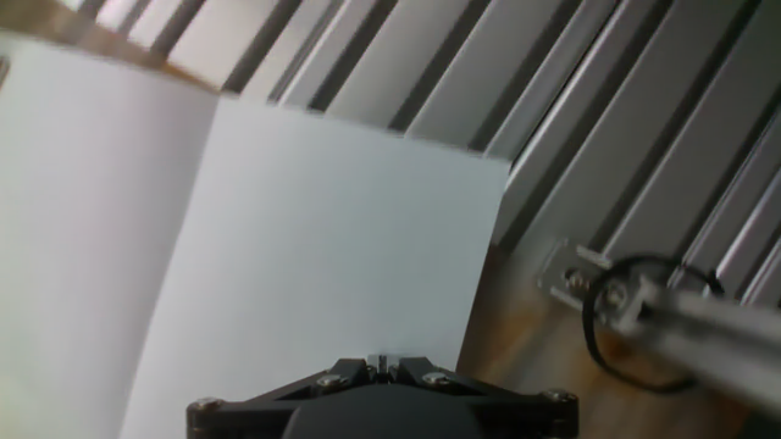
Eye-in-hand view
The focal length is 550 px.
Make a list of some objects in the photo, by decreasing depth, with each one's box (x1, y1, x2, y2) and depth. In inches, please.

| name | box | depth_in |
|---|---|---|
| white paper sheet | [121, 100, 508, 439] | 10.8 |
| white paper sheet | [0, 32, 217, 439] | 10.6 |

